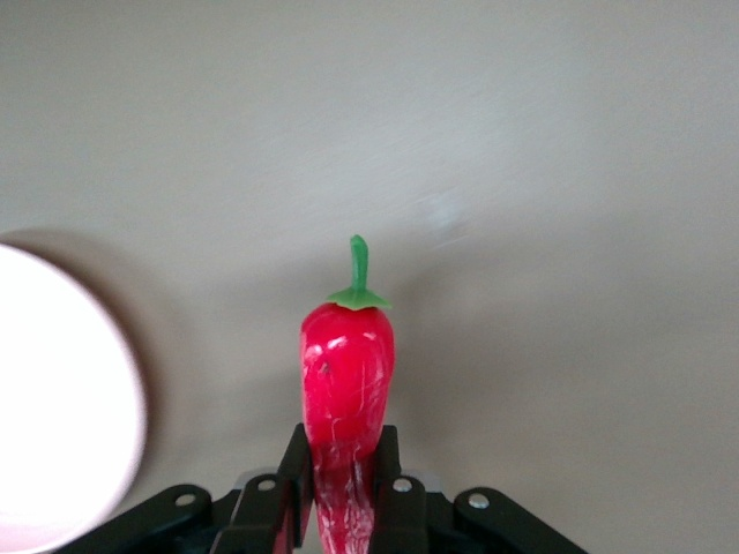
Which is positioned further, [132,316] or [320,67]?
[132,316]

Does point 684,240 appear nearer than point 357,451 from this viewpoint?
No

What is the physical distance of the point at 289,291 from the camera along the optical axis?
272 millimetres

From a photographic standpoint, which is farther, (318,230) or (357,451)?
(318,230)

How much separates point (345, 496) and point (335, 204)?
16.7 centimetres

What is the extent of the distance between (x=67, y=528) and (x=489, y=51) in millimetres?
383

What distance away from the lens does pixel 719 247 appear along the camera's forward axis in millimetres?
253

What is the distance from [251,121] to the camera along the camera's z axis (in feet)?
0.848

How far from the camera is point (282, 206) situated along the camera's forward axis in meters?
0.265

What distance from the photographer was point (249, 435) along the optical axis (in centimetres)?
28.8

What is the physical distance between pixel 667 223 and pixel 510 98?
4.51 inches

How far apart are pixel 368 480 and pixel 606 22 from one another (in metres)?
0.260

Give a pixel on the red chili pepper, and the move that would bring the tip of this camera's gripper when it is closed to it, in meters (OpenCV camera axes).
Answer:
(344, 392), offset (0.002, -0.030, -0.033)

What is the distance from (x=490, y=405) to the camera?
0.275 metres

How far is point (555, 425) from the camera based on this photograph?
0.274 metres

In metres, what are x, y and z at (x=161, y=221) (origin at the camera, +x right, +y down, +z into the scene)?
(-0.129, -0.037, 0.270)

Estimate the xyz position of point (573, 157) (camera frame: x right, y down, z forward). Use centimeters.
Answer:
(11.3, -7.0, 25.1)

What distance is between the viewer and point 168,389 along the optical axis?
0.940 feet
